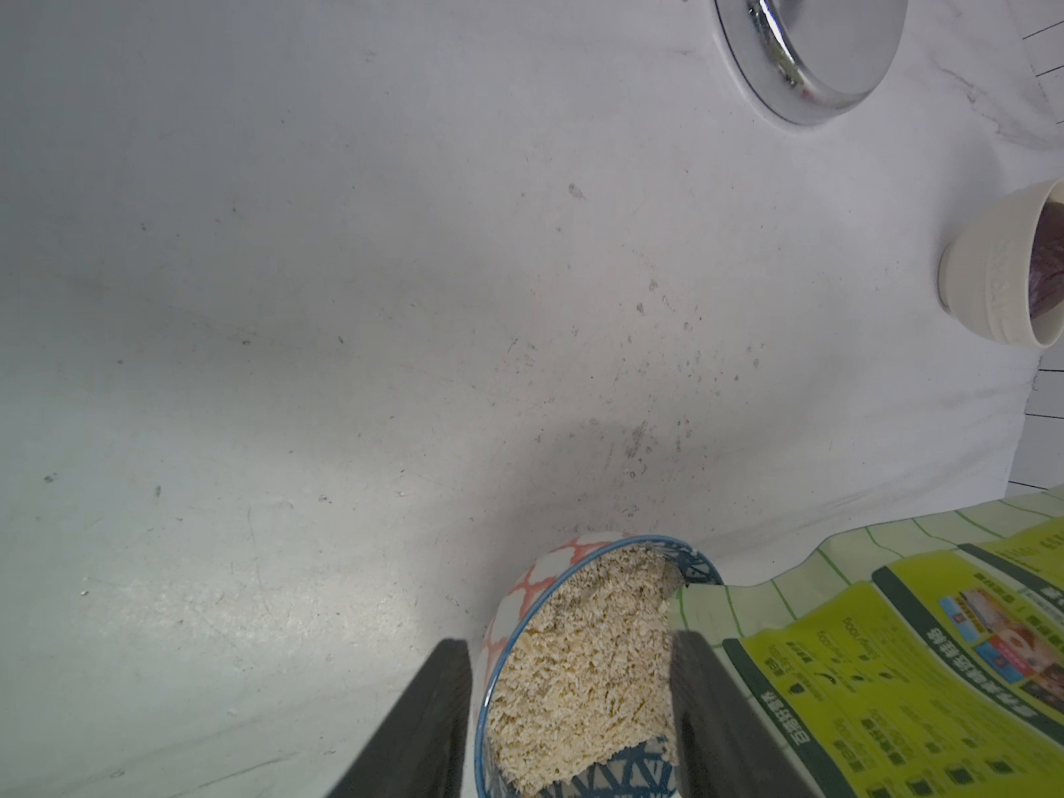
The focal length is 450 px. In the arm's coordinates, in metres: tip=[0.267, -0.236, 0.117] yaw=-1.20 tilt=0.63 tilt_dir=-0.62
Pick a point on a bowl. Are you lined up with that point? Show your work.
Bowl: at (985, 261)
Where the gripper would land if it went straight down: (423, 504)
Offset right in the picture ≈ 0.391 m
Offset up in the picture ≈ 0.111 m
Picture right, in the arm's axes = (cos(yaw), sin(yaw)) = (cos(-1.20), sin(-1.20)) = (0.362, -0.932)
Picture up, in the arm's axes = (-sin(yaw), cos(yaw)) = (0.932, 0.362)
Move = offset right × picture right + offset up × picture up = 0.391 × (0.362, -0.932) + 0.111 × (0.932, 0.362) = (0.245, -0.324) m
Goal = tip + move = (0.267, -0.236) + (0.245, -0.324) = (0.512, -0.560) m
Distance to move = √(0.245² + (-0.324)²) = 0.406 m
Lined up (within 0.02 m)? 0.406 ≥ 0.02, so no
